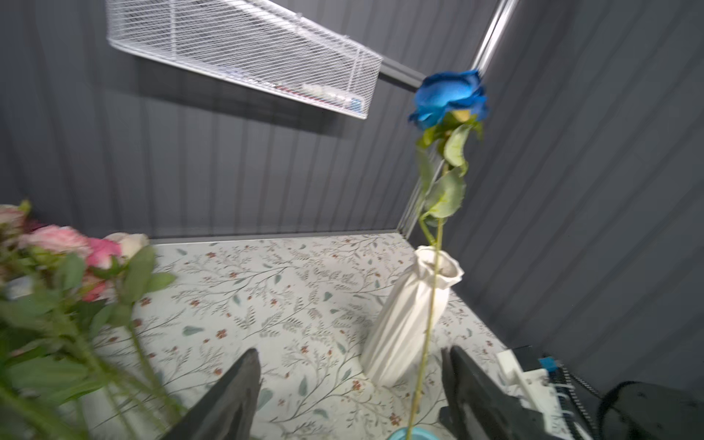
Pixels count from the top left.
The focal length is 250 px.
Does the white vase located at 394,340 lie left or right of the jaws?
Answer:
Right.
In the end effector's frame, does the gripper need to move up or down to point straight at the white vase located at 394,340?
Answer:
Down.
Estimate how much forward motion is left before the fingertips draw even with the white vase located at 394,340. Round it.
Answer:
About 20 centimeters.
